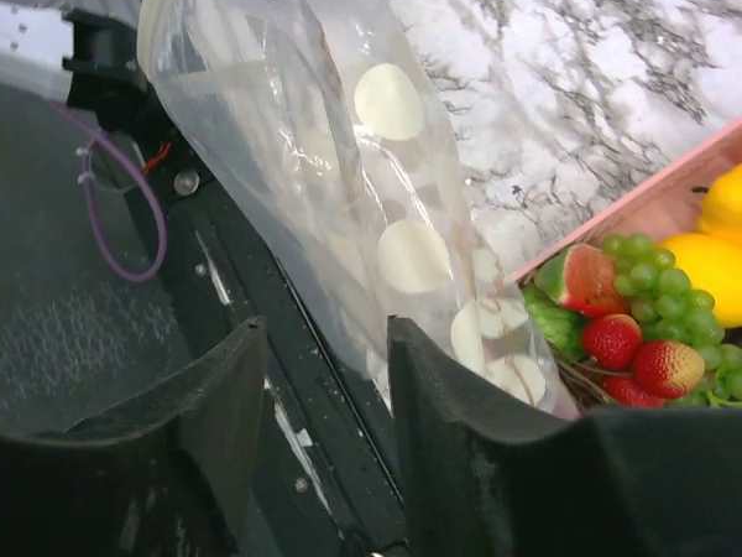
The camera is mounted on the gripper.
the lemon L/R:
right
camera depth of the watermelon slice:
33.5 centimeters
required lateral move for the yellow pepper:
right
the watermelon slice left or right of hand:
right
TCP to the lemon along tool axis:
14.9 centimeters
